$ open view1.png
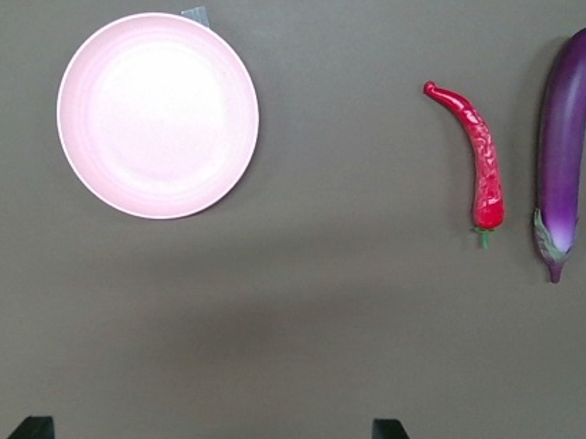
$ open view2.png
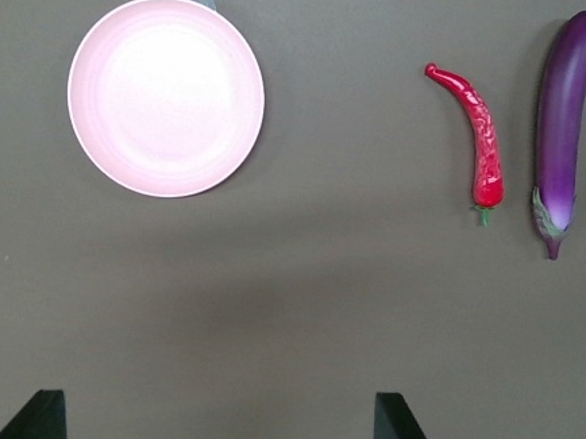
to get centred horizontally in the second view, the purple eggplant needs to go left.
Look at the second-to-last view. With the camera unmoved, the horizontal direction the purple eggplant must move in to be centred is left.
